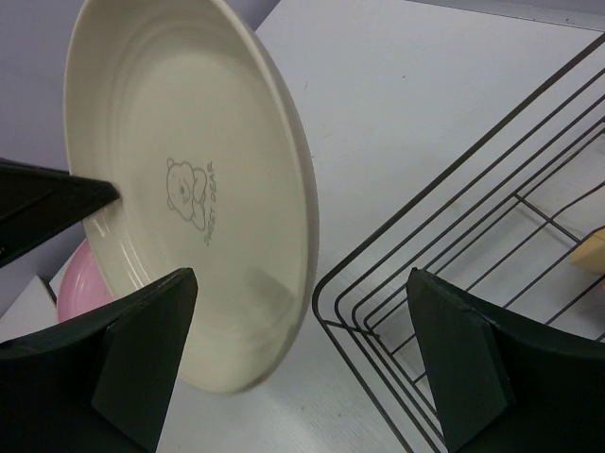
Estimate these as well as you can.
> Identify whichever of the rack at 454,274 and the spot at pixel 312,41 lies farther from the camera.
The spot at pixel 312,41
> How far away from the viewer does the spot at pixel 251,419 sit? Roughly is fine. Say it as you would aloud.
Fifteen inches
> Give the range difference of the spot at pixel 90,182 relative to the spot at pixel 266,311. Roughly is fine. Say it as you would aloud.
Three inches
> quick check: the spot at pixel 572,125 or the spot at pixel 55,184 closer to cam?
The spot at pixel 55,184
> I'd like the distance from the camera to the spot at pixel 366,174. Roughly is fine. Say it as you would aloud.
Eighteen inches
